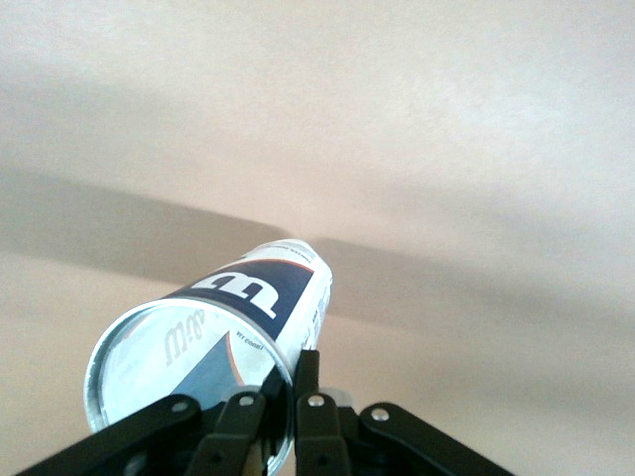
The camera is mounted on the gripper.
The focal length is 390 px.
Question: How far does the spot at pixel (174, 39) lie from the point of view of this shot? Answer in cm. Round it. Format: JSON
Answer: {"result_cm": 30}

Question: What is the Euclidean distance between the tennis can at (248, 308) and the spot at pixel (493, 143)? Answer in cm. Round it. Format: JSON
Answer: {"result_cm": 29}

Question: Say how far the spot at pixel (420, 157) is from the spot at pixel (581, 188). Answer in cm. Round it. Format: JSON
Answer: {"result_cm": 16}

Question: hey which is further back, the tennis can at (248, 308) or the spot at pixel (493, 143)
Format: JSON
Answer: {"result": "spot at pixel (493, 143)"}

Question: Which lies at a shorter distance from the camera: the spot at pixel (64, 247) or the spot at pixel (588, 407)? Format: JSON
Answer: {"result": "spot at pixel (64, 247)"}

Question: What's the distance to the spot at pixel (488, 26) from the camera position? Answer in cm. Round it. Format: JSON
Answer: {"result_cm": 31}

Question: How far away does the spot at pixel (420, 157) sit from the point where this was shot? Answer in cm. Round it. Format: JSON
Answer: {"result_cm": 34}

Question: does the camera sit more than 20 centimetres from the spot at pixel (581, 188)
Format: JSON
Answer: {"result": true}

